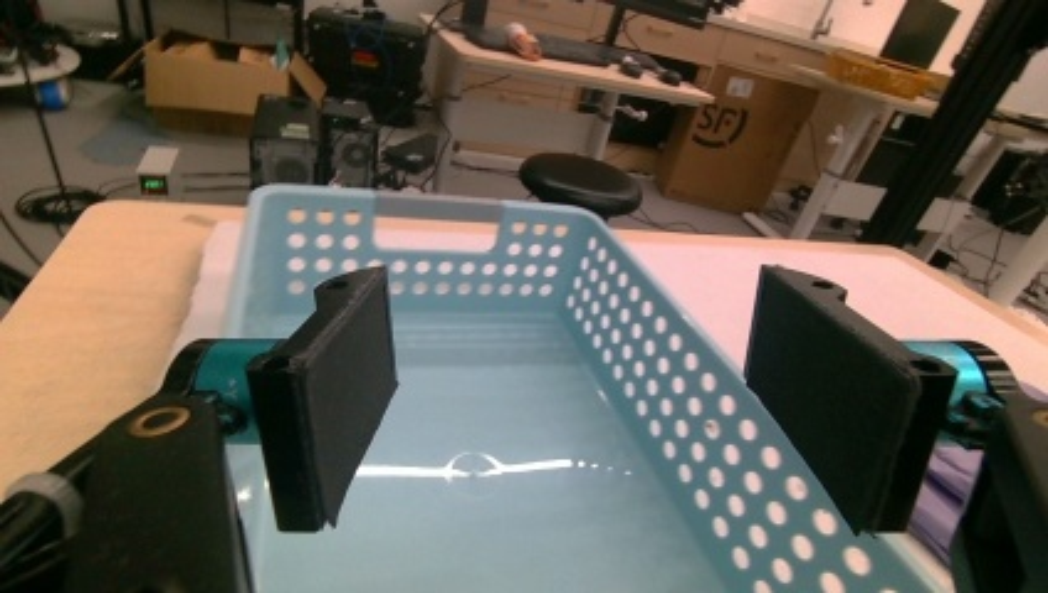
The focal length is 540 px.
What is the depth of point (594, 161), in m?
1.47
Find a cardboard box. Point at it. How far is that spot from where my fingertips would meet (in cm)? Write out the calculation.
Where the fingertips would meet: at (569, 331), depth ≈ 11.4 cm
Cardboard box: at (732, 137), depth ≈ 260.3 cm
Ahead = object depth − fingertip depth = 260.3 − 11.4 = 248.9 cm
Right of the fingertips ≈ 100.6 cm
Down from the fingertips ≈ -78.1 cm
Straight-line distance = √(ahead² + right² + down²) = √(248.9² + 100.6² + (-78.1)²) = 279.6 cm
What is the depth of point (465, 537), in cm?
23.9
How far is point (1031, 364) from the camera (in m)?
0.52
